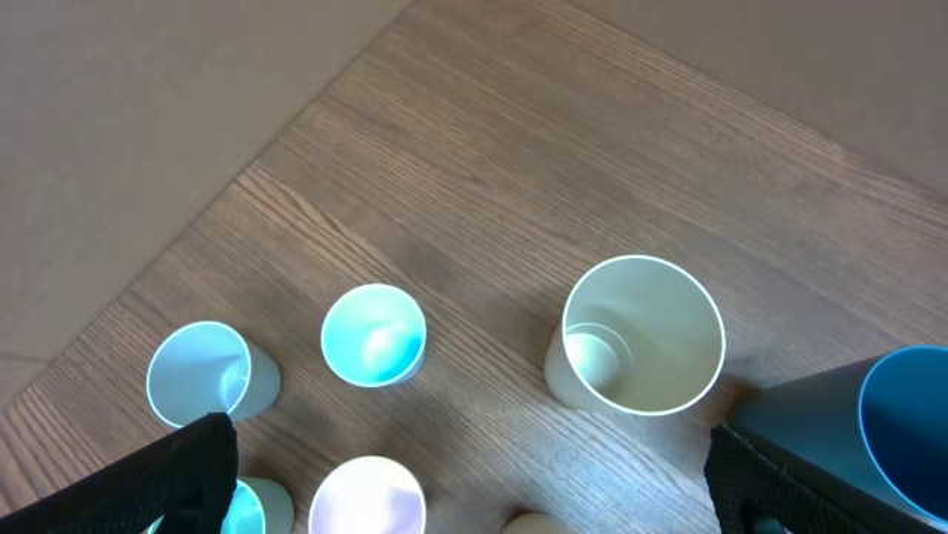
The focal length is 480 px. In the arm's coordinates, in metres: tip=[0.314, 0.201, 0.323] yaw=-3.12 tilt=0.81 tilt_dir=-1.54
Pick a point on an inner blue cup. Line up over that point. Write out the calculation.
Inner blue cup: at (374, 325)
Going straight down, the gripper lands at: (474, 444)
Gap right in the picture ≈ -0.088 m
Gap up in the picture ≈ 0.096 m
Picture right, in the arm's axes = (cos(yaw), sin(yaw)) = (cos(-3.12), sin(-3.12)) = (-1.000, -0.022)
Picture up, in the arm's axes = (-sin(yaw), cos(yaw)) = (0.022, -1.000)
Move = gap right × picture right + gap up × picture up = -0.088 × (-1.000, -0.022) + 0.096 × (0.022, -1.000) = (0.090, -0.094) m
Target = tip + move = (0.314, 0.201) + (0.090, -0.094) = (0.404, 0.107) m
Distance to move = √(0.090² + (-0.094)²) = 0.130 m
Lined up to begin with (within 0.02 m)? 0.130 ≥ 0.02, so no
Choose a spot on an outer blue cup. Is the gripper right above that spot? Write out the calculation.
Outer blue cup: at (856, 417)
Going straight down, the gripper lands at: (474, 444)
Gap right in the picture ≈ 0.208 m
Gap up in the picture ≈ 0.016 m
Picture right, in the arm's axes = (cos(yaw), sin(yaw)) = (cos(-3.12), sin(-3.12)) = (-1.000, -0.022)
Picture up, in the arm's axes = (-sin(yaw), cos(yaw)) = (0.022, -1.000)
Move = gap right × picture right + gap up × picture up = 0.208 × (-1.000, -0.022) + 0.016 × (0.022, -1.000) = (-0.208, -0.021) m
Target = tip + move = (0.314, 0.201) + (-0.208, -0.021) = (0.106, 0.180) m
Distance to move = √((-0.208)² + (-0.021)²) = 0.209 m
Lined up (within 0.02 m)? 0.209 ≥ 0.02, so no
